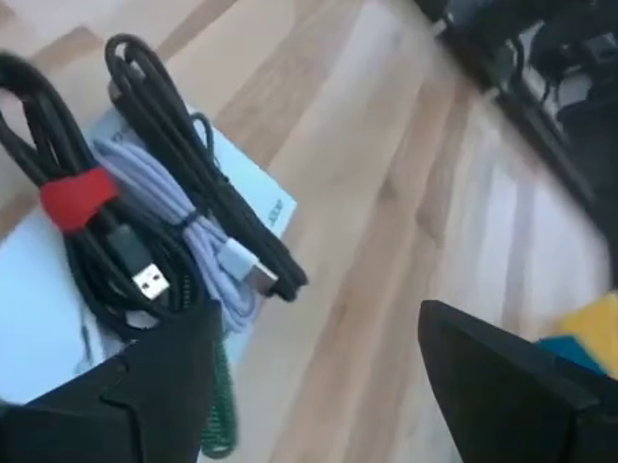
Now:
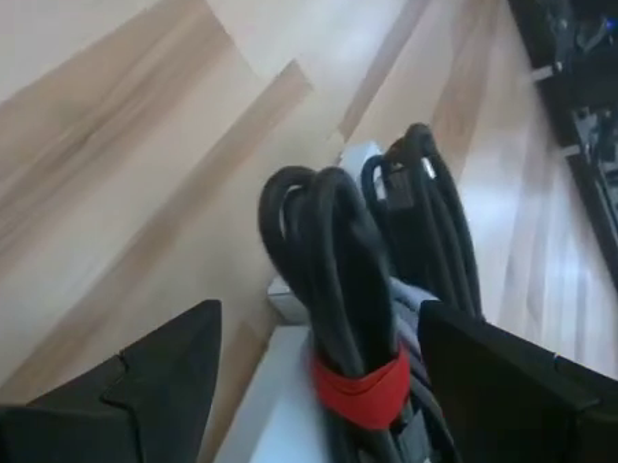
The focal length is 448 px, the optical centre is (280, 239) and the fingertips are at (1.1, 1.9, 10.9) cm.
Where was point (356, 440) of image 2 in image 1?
[75, 246]
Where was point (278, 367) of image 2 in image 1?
[33, 213]
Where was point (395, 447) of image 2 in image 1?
[99, 245]
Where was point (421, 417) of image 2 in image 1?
[130, 230]
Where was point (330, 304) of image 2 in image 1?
[3, 127]
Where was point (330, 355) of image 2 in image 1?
[32, 177]
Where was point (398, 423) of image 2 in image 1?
[101, 228]
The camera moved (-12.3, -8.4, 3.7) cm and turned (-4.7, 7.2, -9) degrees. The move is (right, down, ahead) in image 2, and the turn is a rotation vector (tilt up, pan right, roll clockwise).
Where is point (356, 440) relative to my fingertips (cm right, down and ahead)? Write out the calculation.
Match in image 1: (75, 246)
Lens distortion: small
With the camera's turn undone = (75, 246) rotated by (4.7, -7.2, 9) degrees = (6, 169)
Parallax in x = 6 - 356 = -350 px
Pixels from centre = 6 - 280 = -274 px
Depth = (focal length × move right - pixels from centre × move ahead) / parallax = (448 × (-12.3) - (-274) × 3.7) / (-350) = (-5510.4 - (-1013.8)) / (-350) = -4496.6 / (-350) = 12.8 cm
Right of the camera = (x - centre x) × depth / focal length = (356 - 280) × 12.8 / 448 = 2.2 cm
Down from the camera = (y - centre y) × depth / focal length = (440 - 239) × 12.8 / 448 = 5.7 cm
From the fingertips = (right, down, depth) - fingertips = (2.2, 5.7, 12.8) - (1.1, 1.9, 10.9) = (1.1, 3.8, 1.9) cm
Would the fingertips close on that exact spot? no
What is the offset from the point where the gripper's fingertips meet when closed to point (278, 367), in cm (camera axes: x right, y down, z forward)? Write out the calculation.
Match in image 1: (33, 213)
Lens distortion: small
With the camera's turn undone = (33, 213) rotated by (4.7, -7.2, 9) degrees = (-39, 125)
Parallax in x = -39 - 278 = -317 px
Pixels from centre = -39 - 280 = -319 px
Depth = (focal length × move right - pixels from centre × move ahead) / parallax = (448 × (-12.3) - (-319) × 3.7) / (-317) = (-5510.4 - (-1180.3)) / (-317) = -4330.1 / (-317) = 13.7 cm
Right of the camera = (x - centre x) × depth / focal length = (278 - 280) × 13.7 / 448 = -0.1 cm
Down from the camera = (y - centre y) × depth / focal length = (367 - 239) × 13.7 / 448 = 3.9 cm
From the fingertips = (right, down, depth) - fingertips = (-0.1, 3.9, 13.7) - (1.1, 1.9, 10.9) = (-1.2, 2.0, 2.8) cm
Would the fingertips close on that exact spot? no
